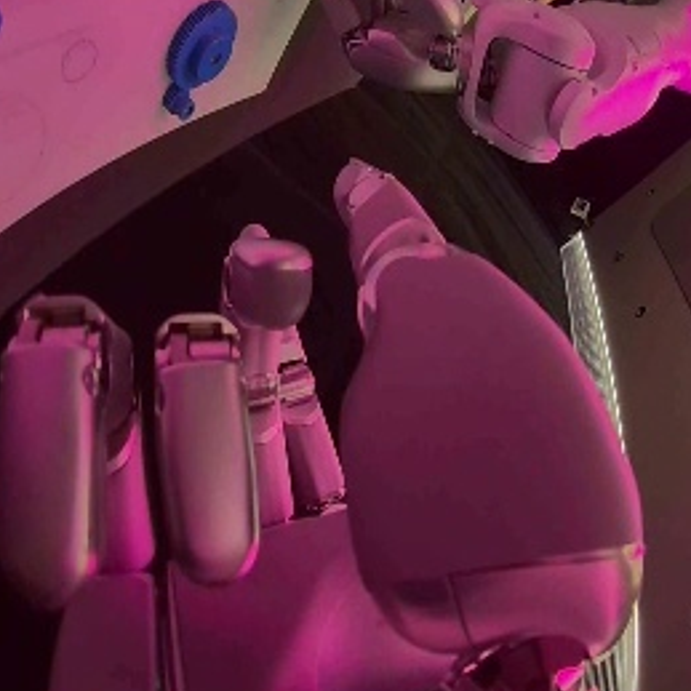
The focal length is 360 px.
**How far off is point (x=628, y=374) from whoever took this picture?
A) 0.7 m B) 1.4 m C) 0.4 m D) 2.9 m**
B

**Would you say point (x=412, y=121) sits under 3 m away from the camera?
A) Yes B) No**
A

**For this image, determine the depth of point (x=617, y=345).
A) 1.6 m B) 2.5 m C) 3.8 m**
A

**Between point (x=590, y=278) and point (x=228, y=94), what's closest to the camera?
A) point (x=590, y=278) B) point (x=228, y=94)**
B

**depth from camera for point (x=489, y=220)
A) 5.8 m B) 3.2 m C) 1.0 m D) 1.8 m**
D

